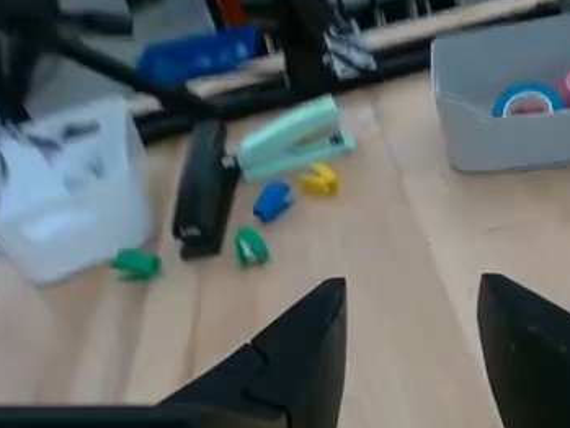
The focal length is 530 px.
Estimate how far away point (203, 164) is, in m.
0.498
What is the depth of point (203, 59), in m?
2.234
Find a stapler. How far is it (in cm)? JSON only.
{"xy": [301, 139], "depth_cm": 54.7}
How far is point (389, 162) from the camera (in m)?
0.523
